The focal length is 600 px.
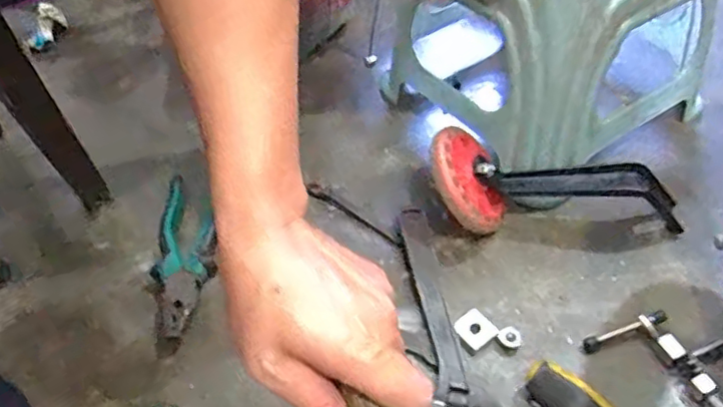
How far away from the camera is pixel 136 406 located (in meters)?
0.464

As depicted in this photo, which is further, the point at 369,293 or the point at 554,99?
the point at 554,99

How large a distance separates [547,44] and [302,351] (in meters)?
0.346

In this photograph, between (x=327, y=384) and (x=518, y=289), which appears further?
(x=518, y=289)

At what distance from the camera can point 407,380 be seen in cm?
29.9

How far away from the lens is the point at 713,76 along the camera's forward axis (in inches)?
31.49

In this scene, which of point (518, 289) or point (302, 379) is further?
point (518, 289)

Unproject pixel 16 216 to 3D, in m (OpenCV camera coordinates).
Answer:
(-0.395, 0.014, 0.689)

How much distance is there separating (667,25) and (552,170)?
0.262 m

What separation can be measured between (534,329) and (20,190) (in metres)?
0.584

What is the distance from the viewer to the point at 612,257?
54.6 centimetres

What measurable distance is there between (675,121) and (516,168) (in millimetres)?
225

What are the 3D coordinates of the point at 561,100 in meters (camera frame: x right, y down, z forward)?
(0.177, -0.091, 0.532)

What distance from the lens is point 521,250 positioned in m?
0.560

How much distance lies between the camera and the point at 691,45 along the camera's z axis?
2.155 feet

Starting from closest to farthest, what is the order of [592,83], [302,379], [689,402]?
[302,379], [689,402], [592,83]

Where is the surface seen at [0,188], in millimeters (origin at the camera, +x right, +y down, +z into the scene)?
(-412, -17, 687)

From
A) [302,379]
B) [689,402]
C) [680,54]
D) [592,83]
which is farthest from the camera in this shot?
[680,54]

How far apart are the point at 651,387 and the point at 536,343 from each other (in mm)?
88

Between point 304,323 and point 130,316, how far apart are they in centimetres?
28.7

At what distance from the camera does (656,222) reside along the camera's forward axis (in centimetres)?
56.6

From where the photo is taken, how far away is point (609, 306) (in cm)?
51.1

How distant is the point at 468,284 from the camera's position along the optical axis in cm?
53.0
